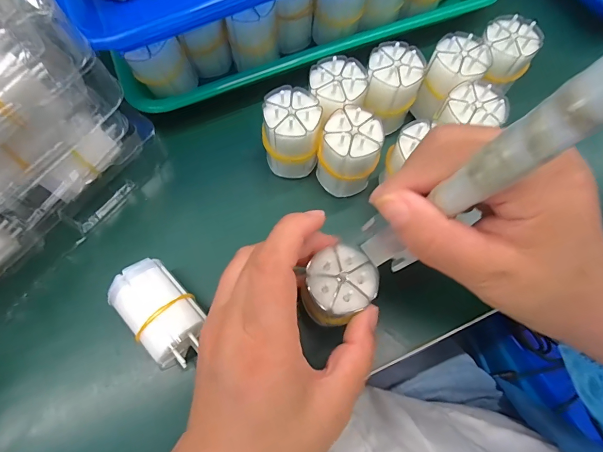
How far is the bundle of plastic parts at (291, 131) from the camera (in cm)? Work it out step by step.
Endpoints: (294, 87), (284, 178)
Actual size ≈ 6.4 cm
Apparent size = √((294 − 284)² + (178 − 87)²) = 92 px
Focal length ≈ 370 px
Distance = focal length × actual size ÷ apparent size = 370 × 6.4 ÷ 92 = 25.7 cm
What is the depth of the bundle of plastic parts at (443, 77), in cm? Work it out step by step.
Endpoints: (410, 112), (488, 46)
Actual size ≈ 7.5 cm
Apparent size = √((488 − 410)² + (112 − 46)²) = 102 px
Distance = focal length × actual size ÷ apparent size = 370 × 7.5 ÷ 102 = 27.2 cm
